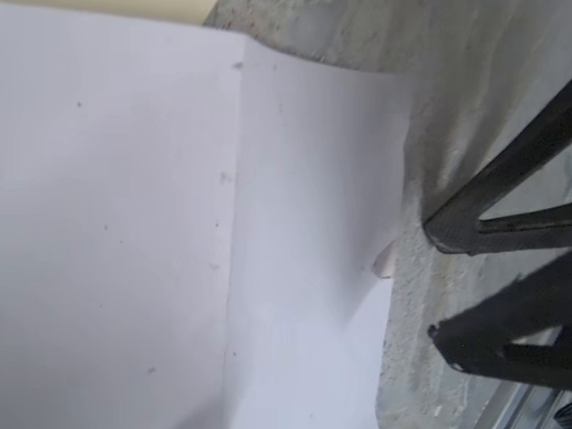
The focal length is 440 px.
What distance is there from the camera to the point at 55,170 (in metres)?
0.084

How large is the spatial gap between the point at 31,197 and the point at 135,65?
0.036 meters

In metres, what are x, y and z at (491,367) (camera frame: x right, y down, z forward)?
(0.055, 0.042, 0.146)

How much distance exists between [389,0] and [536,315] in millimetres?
96

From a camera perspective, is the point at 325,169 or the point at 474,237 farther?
the point at 474,237

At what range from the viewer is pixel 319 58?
0.461ft

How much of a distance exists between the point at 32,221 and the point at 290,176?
7.6 cm

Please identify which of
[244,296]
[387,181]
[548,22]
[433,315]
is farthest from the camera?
[548,22]

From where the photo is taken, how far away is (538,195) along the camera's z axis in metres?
0.252

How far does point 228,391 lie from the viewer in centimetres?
12.6

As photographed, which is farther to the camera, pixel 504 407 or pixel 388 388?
pixel 504 407

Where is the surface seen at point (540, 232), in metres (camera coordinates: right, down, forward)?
(0.080, 0.007, 0.181)

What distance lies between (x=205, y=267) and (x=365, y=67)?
0.264 feet

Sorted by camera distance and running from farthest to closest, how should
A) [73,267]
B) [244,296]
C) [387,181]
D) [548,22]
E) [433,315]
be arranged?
[548,22] > [433,315] > [387,181] > [244,296] > [73,267]

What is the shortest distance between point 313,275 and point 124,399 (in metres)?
0.070

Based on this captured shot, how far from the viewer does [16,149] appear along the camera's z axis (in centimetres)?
7.8

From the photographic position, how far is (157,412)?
11.0 cm

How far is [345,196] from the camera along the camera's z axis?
154 millimetres

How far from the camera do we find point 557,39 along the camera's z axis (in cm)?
24.2

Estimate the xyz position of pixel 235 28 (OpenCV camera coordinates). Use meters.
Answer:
(-0.014, -0.044, 0.117)

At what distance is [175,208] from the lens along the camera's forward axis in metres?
0.108

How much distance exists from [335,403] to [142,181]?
0.349ft
